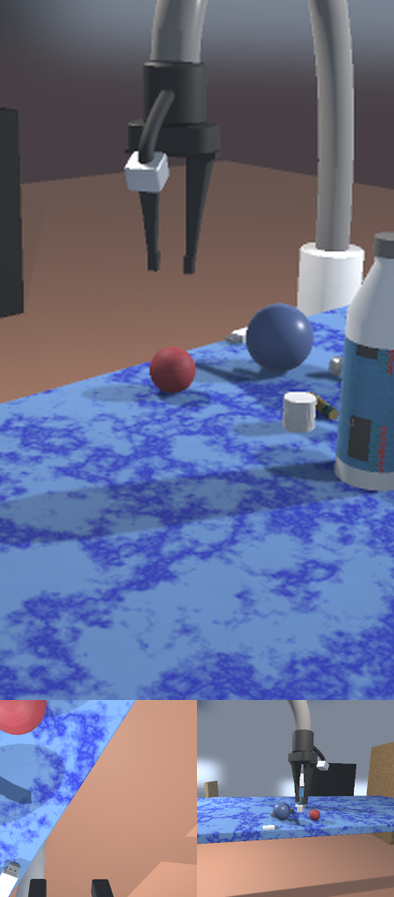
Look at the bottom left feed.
(1) What's the straight distance from the plug at (6,881) over to the ball at (15,705)?
Solution: Approximately 17.5cm.
(2) Compared with the surface at (69,877), is the surface at (34,841) farther from the camera?
Solution: No.
(3) Depth check: is the plug at (6,881) in front of the ball at (15,705) from the camera's point of view?
Solution: No.
(4) Looking at this photo, what's the depth of the surface at (106,855)?
Solution: Approximately 108.1cm.
(5) Give me the depth of the surface at (163,850).
Solution: Approximately 112.7cm.
(6) Farther one, the surface at (39,774) or the surface at (152,758)?
Solution: The surface at (152,758).
